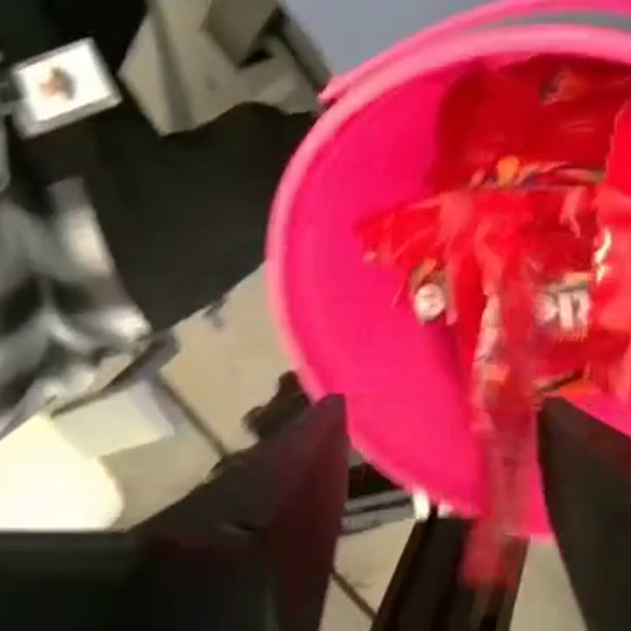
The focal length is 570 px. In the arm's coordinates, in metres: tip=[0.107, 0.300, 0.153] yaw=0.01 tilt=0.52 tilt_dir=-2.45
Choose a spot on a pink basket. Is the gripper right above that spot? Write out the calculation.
Pink basket: pixel (365, 353)
Where the gripper would land: (504, 305)
Offset right in the picture ≈ -0.044 m
Offset up in the picture ≈ -0.042 m
Picture right, in the arm's axes = (cos(yaw), sin(yaw)) = (cos(0.01), sin(0.01)) = (1.000, 0.010)
Picture up, in the arm's axes = (-sin(yaw), cos(yaw)) = (-0.010, 1.000)
Move = offset right * picture right + offset up * picture up = -0.044 * (1.000, 0.010) + (-0.042) * (-0.010, 1.000) = (-0.044, -0.042) m
Goal = tip + move = (0.107, 0.300) + (-0.044, -0.042) = (0.063, 0.258) m
Distance to move = sqrt((-0.044)^2 + (-0.042)^2) = 0.061 m
Lined up (within 0.02 m)? 0.061 >= 0.02, so no
